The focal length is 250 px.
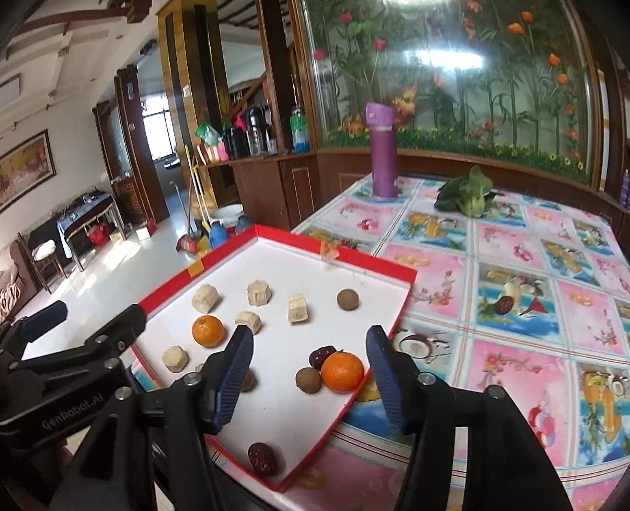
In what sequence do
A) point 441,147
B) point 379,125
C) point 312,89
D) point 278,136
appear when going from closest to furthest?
point 379,125, point 441,147, point 312,89, point 278,136

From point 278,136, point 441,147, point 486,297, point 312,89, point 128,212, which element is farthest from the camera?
point 128,212

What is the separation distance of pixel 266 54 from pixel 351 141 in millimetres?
816

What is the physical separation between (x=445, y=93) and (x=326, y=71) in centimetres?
69.8

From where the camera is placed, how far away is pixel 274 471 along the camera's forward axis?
0.389 ft

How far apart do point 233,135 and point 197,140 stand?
46.4 centimetres

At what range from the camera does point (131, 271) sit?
1966 millimetres

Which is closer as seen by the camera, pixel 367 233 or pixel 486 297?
pixel 486 297

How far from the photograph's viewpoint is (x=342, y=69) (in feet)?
3.79

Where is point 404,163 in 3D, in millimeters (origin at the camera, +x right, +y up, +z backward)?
(480, 496, -1221)

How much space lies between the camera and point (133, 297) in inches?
62.79

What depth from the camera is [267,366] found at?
0.20 meters

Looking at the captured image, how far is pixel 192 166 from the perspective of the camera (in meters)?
1.80

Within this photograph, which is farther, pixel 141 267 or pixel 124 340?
pixel 141 267

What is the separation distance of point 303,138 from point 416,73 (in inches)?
30.95

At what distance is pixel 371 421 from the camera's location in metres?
0.16

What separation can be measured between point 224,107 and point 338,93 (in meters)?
1.12

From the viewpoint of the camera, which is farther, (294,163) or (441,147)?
(294,163)

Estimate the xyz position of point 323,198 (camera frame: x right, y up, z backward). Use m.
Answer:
(0.059, 0.372, -1.613)

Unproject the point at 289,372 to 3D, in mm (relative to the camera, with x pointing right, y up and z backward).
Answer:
(-21, -101, -198)

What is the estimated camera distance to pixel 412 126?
1.19m

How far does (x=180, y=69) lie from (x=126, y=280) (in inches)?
75.95

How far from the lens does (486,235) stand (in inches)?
14.49
